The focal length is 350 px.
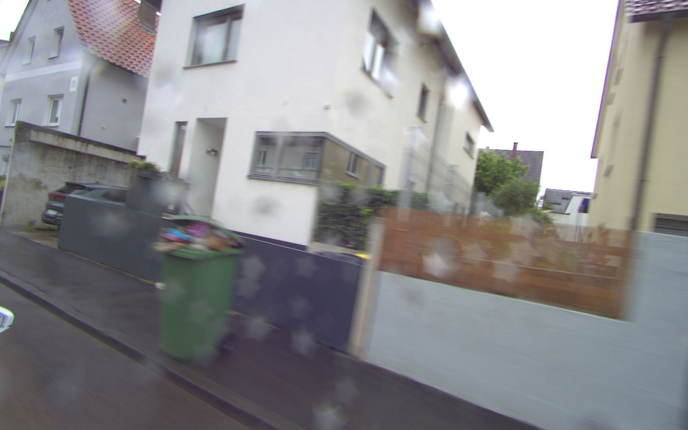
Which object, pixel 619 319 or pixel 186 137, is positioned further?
pixel 186 137

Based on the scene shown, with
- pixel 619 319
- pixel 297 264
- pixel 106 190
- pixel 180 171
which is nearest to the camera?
pixel 619 319

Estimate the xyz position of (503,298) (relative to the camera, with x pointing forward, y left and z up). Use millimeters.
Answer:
(3102, -1386, -625)

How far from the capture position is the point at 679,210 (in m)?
6.10

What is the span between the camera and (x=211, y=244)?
10.6ft

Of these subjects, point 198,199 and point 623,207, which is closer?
point 623,207

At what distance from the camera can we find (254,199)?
298 inches

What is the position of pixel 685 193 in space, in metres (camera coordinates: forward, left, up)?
(6.09, -5.85, 0.51)

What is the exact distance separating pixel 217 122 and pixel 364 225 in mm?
5086

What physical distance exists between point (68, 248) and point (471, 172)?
43.9ft

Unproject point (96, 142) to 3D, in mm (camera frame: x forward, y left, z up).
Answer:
(11210, 7888, 2511)

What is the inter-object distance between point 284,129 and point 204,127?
298cm

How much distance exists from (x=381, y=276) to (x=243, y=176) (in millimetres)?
5130

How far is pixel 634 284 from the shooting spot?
281 centimetres

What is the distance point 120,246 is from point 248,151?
3.07 meters

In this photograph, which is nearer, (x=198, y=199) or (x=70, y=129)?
(x=198, y=199)

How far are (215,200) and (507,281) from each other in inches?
268

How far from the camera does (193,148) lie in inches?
351

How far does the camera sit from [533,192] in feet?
50.3

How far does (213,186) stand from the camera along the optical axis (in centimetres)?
950

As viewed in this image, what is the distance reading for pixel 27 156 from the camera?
988 centimetres

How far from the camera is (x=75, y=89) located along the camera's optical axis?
13.0 m

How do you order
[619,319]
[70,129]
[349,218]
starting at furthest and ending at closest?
[70,129]
[349,218]
[619,319]
